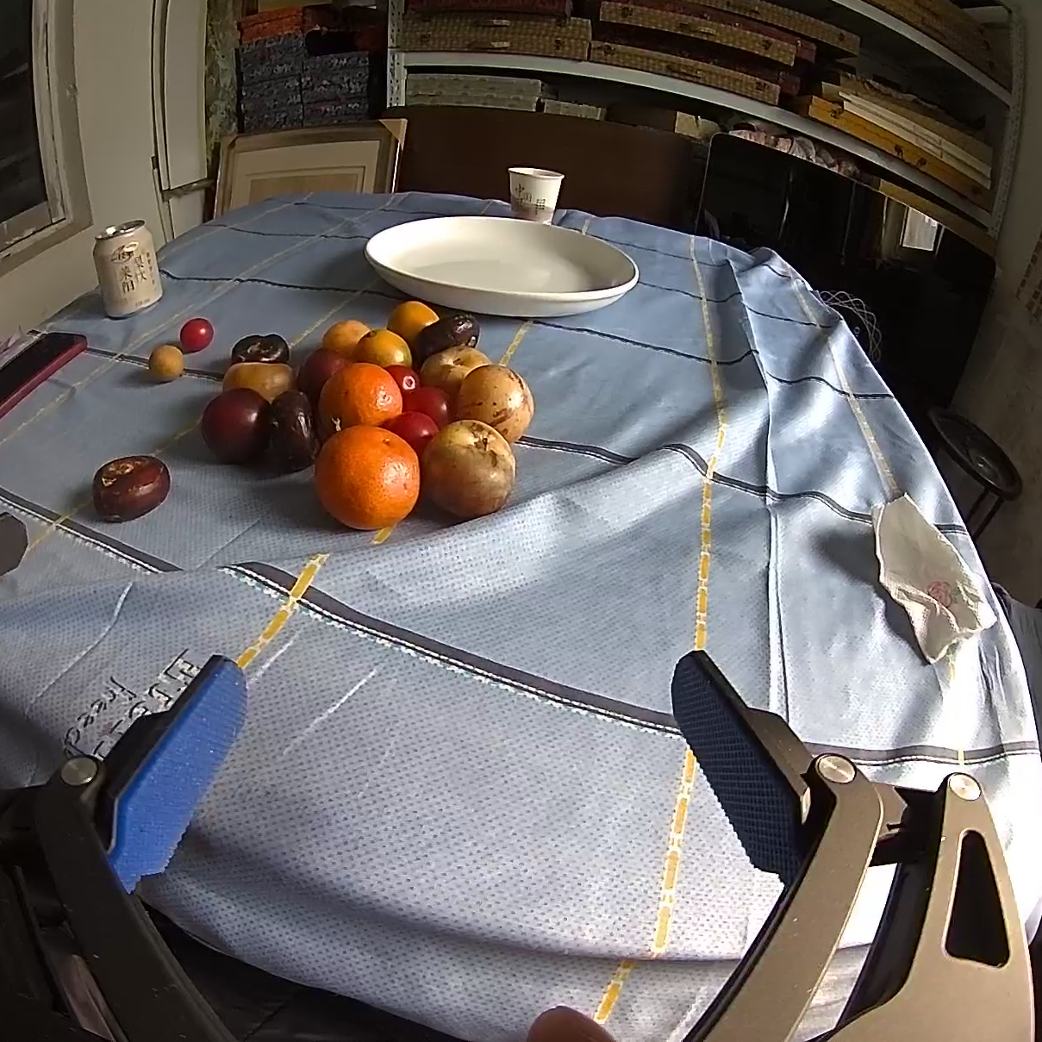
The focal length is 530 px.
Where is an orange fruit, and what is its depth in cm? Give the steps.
Pixel: (365, 468)
Edges: (315, 477), (419, 477)
Apparent span = 419 - 315 = 104 px
Real span ≈ 4.5 cm
Distance from the camera = focal length × real span / apparent span = 530 × 4.5 / 104 = 22.9 cm
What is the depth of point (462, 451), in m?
0.24
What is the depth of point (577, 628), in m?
0.21
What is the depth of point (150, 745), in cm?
7.1
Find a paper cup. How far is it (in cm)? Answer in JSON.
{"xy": [533, 188], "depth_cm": 59.0}
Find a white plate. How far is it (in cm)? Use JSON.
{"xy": [484, 265], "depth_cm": 50.3}
